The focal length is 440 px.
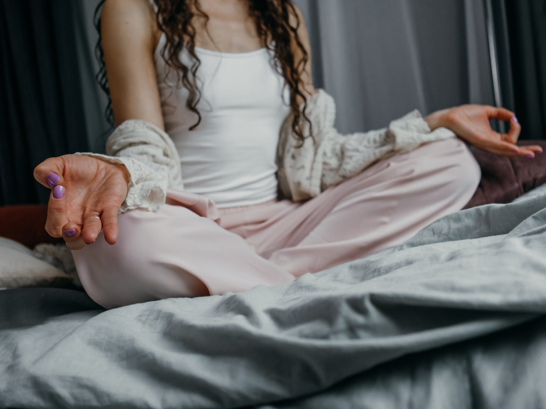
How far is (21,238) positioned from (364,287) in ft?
3.65

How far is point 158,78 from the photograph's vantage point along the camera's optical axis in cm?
118

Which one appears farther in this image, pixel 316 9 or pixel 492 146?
pixel 316 9

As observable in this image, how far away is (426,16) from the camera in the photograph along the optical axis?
1969 millimetres

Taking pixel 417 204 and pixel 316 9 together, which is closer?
pixel 417 204

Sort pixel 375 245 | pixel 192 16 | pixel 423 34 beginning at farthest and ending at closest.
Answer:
pixel 423 34 → pixel 192 16 → pixel 375 245

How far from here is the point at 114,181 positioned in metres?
0.68

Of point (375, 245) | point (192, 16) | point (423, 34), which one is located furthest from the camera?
point (423, 34)

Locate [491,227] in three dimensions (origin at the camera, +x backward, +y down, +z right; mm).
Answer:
(-646, 34, 328)

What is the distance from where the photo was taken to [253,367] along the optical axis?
1.36 ft

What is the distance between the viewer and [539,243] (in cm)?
43

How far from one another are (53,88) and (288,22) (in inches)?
52.7

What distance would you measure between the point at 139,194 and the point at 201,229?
0.12 meters

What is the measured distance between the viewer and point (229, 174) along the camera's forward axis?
46.5 inches

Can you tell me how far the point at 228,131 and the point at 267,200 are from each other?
0.22 metres

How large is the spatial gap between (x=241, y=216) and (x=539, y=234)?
0.75 m

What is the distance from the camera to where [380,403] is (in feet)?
1.18

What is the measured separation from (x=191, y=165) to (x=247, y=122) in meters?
0.20

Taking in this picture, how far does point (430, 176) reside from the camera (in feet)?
3.33

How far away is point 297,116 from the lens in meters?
1.27

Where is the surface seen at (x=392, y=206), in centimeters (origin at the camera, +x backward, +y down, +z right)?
(-100, 0, 28)

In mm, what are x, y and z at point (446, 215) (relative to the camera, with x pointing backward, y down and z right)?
(-714, 18, 287)

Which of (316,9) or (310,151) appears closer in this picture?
(310,151)
